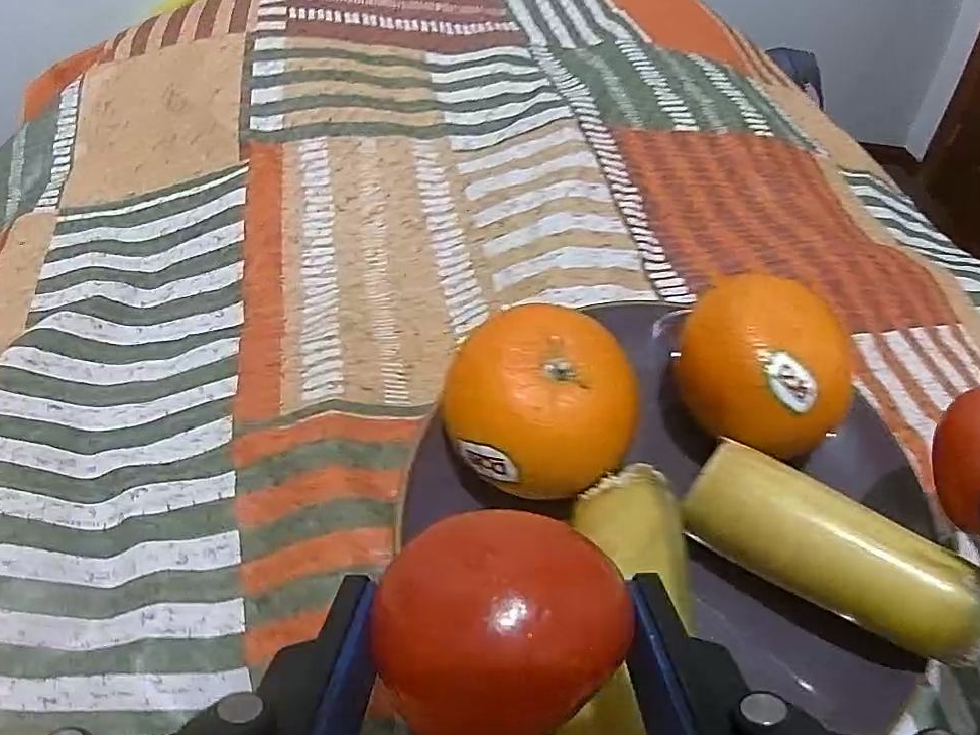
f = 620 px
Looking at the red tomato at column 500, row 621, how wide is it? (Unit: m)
approx. 0.044 m

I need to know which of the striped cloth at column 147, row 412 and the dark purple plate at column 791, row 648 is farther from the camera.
the striped cloth

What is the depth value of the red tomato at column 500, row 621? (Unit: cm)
approx. 9.4 cm

